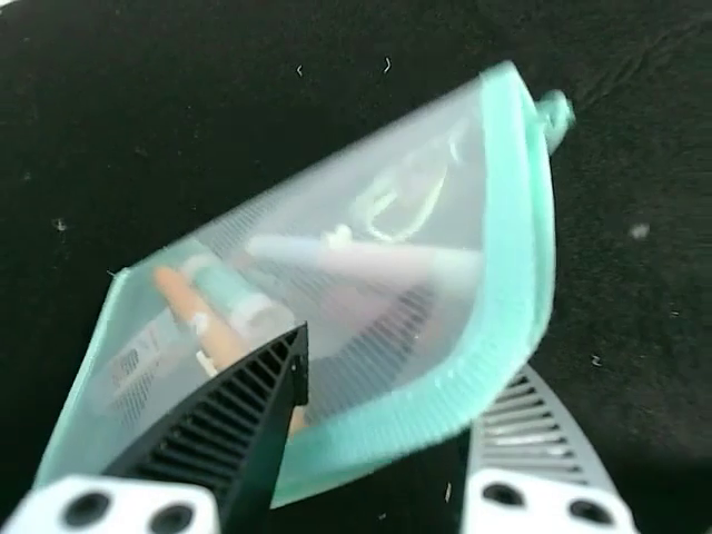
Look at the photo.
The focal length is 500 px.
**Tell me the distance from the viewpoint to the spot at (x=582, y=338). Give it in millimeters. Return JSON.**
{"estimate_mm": 277}

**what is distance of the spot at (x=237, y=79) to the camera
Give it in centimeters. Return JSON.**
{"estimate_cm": 35.8}

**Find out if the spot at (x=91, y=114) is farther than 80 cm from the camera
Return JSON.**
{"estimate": false}

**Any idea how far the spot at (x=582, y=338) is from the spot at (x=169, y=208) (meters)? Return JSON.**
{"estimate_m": 0.255}

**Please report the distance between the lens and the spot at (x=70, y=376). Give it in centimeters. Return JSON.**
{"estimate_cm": 27.4}

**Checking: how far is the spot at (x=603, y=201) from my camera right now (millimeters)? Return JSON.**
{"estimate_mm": 314}

